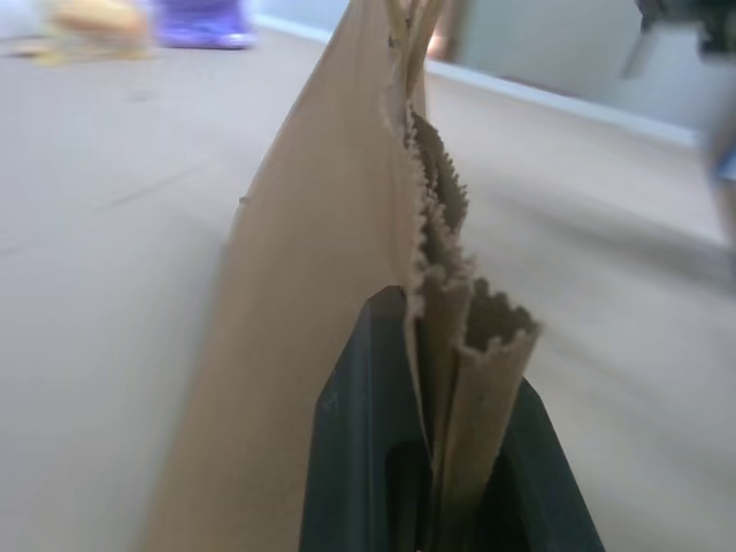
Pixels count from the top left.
As the crow flies, the surface at (x=119, y=202) to the surface at (x=702, y=327) is 36 centimeters.
Of the surface at (x=702, y=327) and the surface at (x=695, y=280), the more remote from the camera is the surface at (x=695, y=280).
As far as I can tell, the surface at (x=119, y=202) is 28 centimeters from the camera.
The depth of the surface at (x=436, y=423) is 6 centimeters.
The estimated depth of the surface at (x=137, y=207) from the camera is 28 centimeters.
The z-distance from the camera to the surface at (x=160, y=217) is 27 centimeters.
Looking through the camera, the surface at (x=183, y=35) is about 59 centimeters away.
